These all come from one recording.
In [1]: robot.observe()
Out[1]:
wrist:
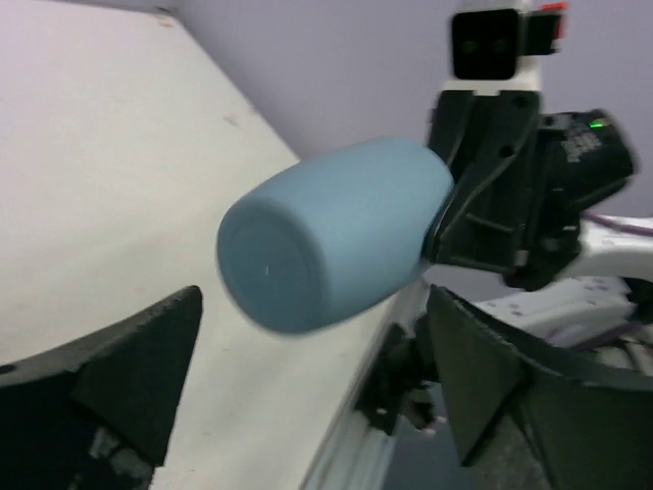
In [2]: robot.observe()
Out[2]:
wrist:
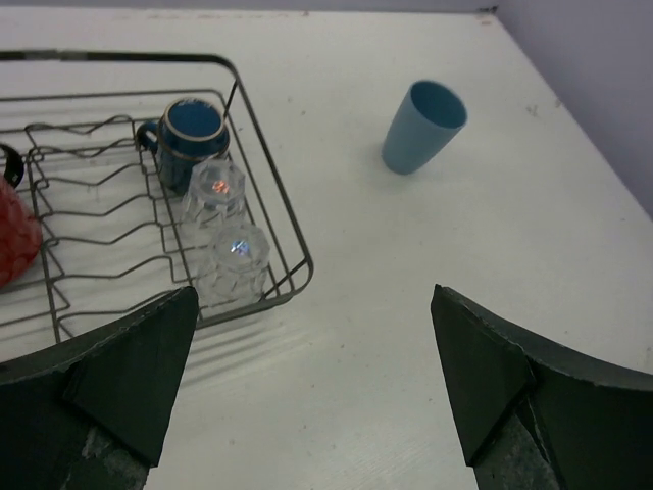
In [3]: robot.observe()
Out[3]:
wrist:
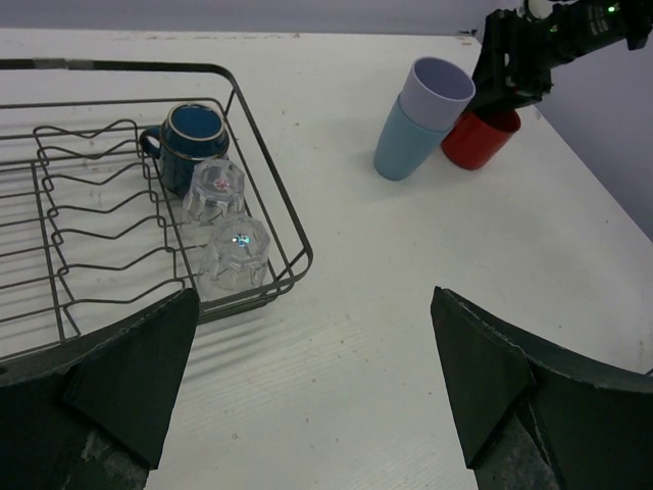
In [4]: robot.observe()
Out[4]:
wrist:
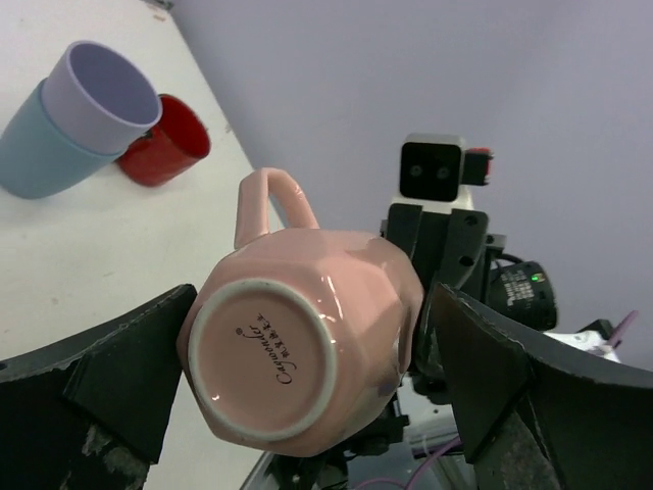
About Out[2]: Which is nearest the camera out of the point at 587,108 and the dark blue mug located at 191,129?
The dark blue mug located at 191,129.

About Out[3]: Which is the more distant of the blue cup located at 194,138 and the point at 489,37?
The point at 489,37.

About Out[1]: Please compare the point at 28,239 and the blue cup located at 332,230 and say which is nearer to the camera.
The blue cup located at 332,230.

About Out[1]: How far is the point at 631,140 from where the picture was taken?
63.6 cm.

